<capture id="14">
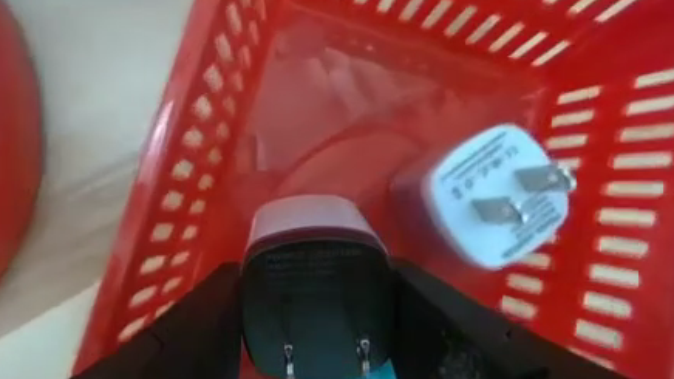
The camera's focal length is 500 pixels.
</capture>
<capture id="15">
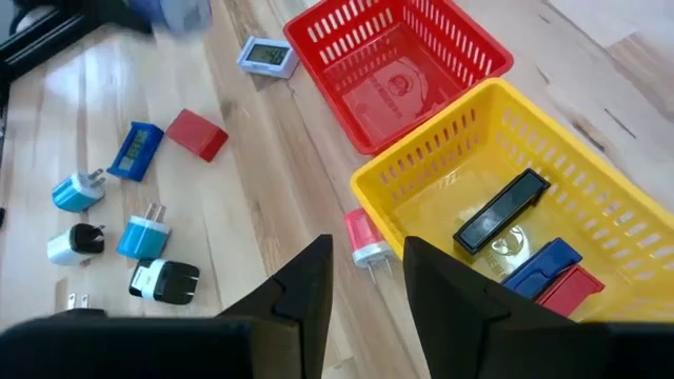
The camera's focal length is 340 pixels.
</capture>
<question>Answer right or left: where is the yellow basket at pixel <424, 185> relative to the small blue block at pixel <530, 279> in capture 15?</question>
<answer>Left.</answer>
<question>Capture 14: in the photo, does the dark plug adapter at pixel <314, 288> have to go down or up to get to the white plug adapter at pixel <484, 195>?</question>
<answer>Up.</answer>
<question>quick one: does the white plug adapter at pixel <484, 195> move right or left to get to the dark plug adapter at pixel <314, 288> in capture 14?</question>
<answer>Left.</answer>
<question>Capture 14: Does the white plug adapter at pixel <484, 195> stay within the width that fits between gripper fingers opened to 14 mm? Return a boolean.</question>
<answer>False</answer>
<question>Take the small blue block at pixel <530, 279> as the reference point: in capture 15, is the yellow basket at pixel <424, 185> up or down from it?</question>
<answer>Up.</answer>
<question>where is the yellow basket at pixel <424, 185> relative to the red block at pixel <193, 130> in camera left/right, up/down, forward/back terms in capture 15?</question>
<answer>Right by 208 mm, then down by 56 mm, then back by 87 mm.</answer>
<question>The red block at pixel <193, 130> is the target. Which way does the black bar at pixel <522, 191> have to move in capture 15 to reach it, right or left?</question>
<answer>Left.</answer>
